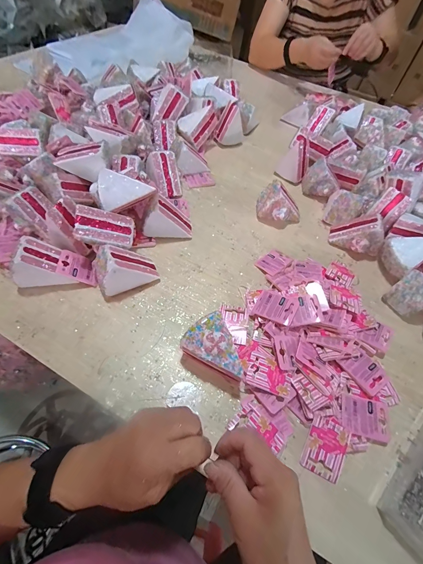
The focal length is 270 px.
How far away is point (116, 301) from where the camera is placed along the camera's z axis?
416 mm

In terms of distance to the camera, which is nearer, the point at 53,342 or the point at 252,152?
the point at 53,342

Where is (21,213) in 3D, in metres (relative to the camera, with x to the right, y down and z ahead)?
(-0.311, -0.111, 0.436)

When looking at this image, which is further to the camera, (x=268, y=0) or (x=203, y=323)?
(x=268, y=0)

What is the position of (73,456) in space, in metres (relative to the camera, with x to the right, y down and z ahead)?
(-0.133, 0.168, 0.257)

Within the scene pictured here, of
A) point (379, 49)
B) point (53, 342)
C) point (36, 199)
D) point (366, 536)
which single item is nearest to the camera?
point (366, 536)

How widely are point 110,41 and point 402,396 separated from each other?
1430mm

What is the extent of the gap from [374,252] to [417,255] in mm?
67

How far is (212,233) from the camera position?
20.29 inches

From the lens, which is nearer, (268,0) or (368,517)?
(368,517)

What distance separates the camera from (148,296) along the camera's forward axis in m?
0.426

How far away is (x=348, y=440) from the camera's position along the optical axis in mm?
328

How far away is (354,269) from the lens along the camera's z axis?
501 millimetres

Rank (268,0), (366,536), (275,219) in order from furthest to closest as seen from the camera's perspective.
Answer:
(268,0)
(275,219)
(366,536)

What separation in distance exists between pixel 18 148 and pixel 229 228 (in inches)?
17.91

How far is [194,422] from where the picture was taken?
246 millimetres

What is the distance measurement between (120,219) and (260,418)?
0.356m

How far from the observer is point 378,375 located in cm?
37.2

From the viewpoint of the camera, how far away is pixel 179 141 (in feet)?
1.888

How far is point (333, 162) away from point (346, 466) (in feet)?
1.942

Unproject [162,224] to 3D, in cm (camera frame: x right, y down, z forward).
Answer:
(-8.7, -10.1, 47.1)

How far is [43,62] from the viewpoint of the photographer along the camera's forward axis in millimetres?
644

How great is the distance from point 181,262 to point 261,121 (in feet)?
1.929
